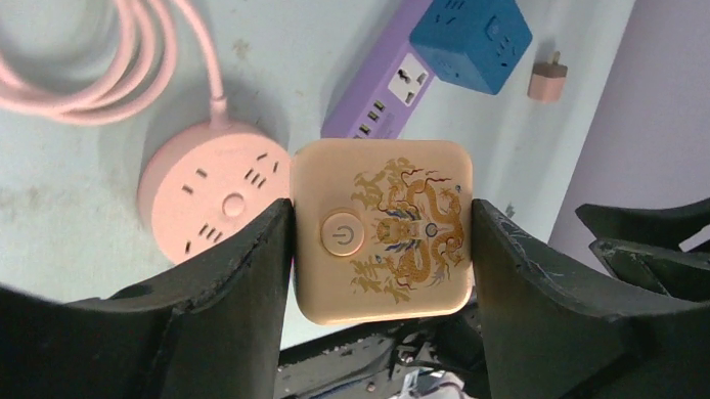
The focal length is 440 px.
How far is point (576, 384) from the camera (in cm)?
6.7
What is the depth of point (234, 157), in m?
0.279
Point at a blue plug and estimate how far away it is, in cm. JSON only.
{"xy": [471, 37], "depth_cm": 30.2}
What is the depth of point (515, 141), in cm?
57.0
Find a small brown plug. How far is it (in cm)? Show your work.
Location: (549, 73)
Edge pixels: (532, 72), (564, 80)
Apparent size = √((564 - 532)² + (80 - 72)²) = 33 px
Physical size ≈ 4.2 cm
Distance from the camera = focal length × physical size / apparent size = 440 × 4.2 / 33 = 56.0 cm
